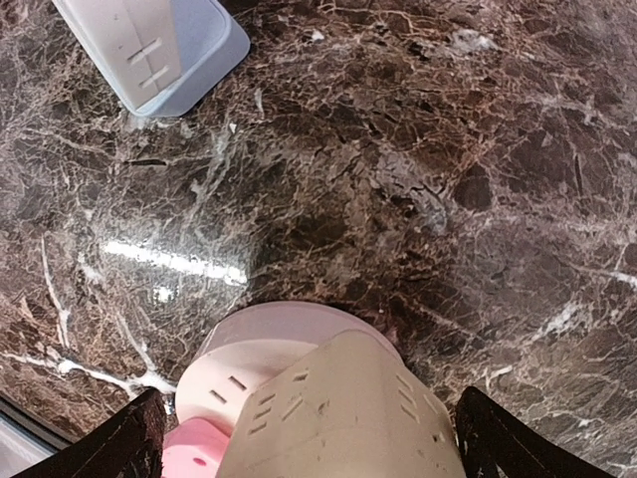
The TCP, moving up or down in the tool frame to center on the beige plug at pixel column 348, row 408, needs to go 2.3 centimeters up.
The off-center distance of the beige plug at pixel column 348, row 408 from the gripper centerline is 0.9 centimeters to the right.
